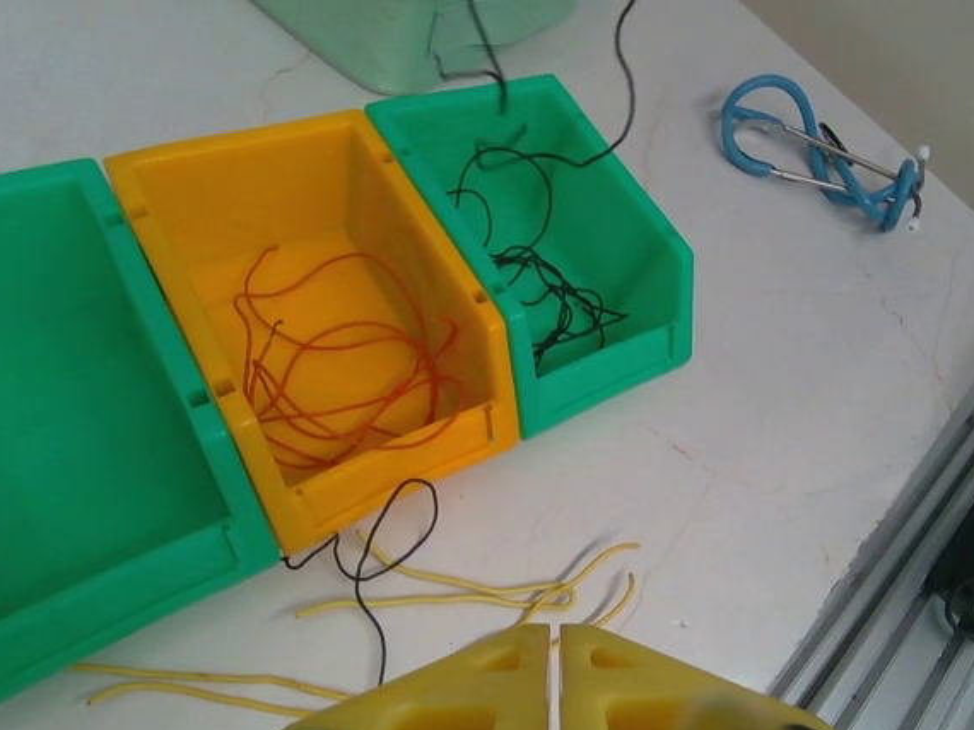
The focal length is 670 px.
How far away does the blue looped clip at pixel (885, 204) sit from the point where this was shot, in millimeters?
534 millimeters, roughly.
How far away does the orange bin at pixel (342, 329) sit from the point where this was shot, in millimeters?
360 millimeters, roughly.
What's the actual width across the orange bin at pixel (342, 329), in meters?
About 0.120 meters across.
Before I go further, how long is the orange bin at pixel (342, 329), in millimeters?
Looks like 175 millimeters.
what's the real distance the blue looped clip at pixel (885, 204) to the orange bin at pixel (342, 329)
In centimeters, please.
Around 43.7 centimeters.
